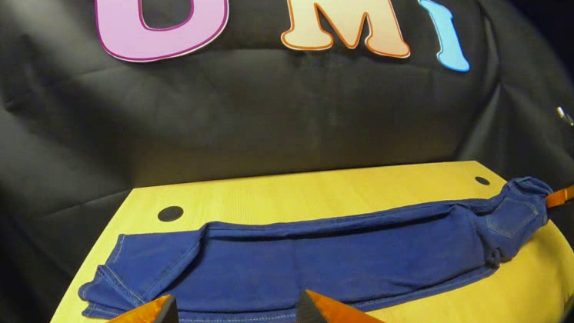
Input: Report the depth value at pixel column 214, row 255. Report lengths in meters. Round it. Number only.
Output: 0.32
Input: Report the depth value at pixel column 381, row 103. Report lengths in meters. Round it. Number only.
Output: 0.53
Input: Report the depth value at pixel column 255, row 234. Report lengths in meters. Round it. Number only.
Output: 0.35
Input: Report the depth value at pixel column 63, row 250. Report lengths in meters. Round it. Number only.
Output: 0.45
